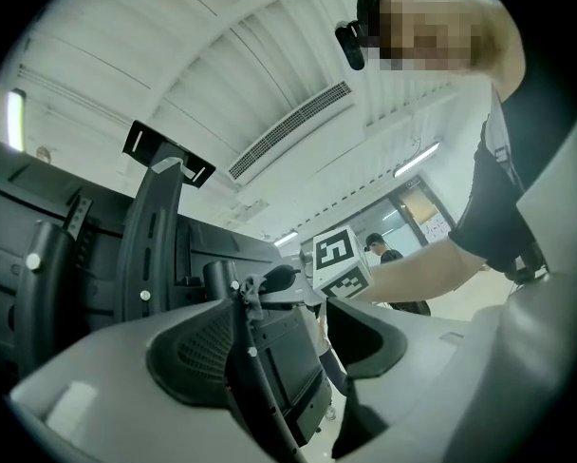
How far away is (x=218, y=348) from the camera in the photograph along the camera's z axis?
64 millimetres

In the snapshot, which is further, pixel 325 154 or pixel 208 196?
pixel 208 196

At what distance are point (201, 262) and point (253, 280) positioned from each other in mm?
173

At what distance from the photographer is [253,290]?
0.203 m

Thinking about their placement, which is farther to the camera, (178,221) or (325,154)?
(325,154)

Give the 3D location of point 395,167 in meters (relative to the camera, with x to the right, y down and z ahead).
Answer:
(2.464, -1.452, 2.737)

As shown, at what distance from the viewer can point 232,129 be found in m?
1.156

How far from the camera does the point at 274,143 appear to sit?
116.6cm

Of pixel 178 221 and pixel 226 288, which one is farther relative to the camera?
pixel 178 221

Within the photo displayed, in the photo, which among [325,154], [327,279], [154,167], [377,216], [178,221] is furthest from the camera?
[377,216]

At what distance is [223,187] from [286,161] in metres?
0.912

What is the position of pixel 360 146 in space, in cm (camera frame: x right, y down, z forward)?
(96.7, -112.7, 166.0)

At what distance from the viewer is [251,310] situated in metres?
0.187

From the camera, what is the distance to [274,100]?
1045mm

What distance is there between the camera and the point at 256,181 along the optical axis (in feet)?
4.836

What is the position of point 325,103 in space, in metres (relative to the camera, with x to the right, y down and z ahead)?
(0.329, -1.083, 0.960)

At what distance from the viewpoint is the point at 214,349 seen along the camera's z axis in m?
0.060

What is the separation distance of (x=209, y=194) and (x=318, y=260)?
6.403 feet

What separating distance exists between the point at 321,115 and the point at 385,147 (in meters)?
1.839

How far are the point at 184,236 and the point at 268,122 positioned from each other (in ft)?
4.778

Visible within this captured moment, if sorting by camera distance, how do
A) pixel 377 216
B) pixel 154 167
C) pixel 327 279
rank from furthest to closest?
pixel 377 216 > pixel 154 167 > pixel 327 279

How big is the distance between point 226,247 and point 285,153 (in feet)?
4.015

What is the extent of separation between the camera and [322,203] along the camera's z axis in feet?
10.257
